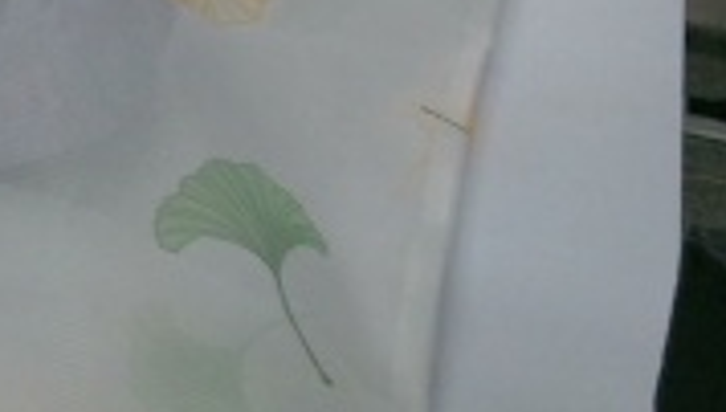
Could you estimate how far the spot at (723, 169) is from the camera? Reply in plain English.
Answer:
The estimated depth of the spot at (723, 169) from the camera is 126.4cm.
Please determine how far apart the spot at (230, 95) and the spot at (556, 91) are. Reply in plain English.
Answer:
The direct distance between the spot at (230, 95) and the spot at (556, 91) works out to 11.7cm.
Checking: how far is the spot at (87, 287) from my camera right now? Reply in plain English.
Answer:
From the lens, the spot at (87, 287) is about 24.6cm away.
